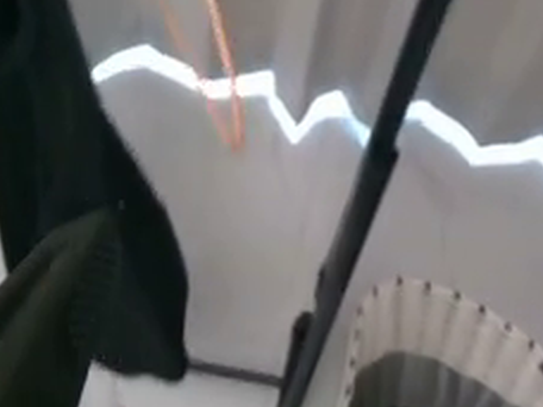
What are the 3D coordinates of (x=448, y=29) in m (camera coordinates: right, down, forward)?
(0.301, -0.293, 1.300)

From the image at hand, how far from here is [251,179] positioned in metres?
1.433

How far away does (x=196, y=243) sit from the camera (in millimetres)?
1364

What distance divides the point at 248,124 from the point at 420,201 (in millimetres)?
352

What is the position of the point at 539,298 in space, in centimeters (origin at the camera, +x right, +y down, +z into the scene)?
(49.3, 17.5, 137.4)

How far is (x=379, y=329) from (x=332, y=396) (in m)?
0.362

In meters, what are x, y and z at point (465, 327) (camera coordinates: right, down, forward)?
(0.229, 0.146, 0.887)

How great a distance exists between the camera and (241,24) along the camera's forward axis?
1.309m

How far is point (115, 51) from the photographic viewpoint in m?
1.423

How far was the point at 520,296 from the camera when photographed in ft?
4.492

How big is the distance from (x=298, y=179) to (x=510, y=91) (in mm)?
410

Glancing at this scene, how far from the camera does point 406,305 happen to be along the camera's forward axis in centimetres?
89.8

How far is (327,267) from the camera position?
2.497ft

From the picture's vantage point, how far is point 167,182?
4.668 ft

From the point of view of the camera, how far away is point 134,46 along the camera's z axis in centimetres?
140.8
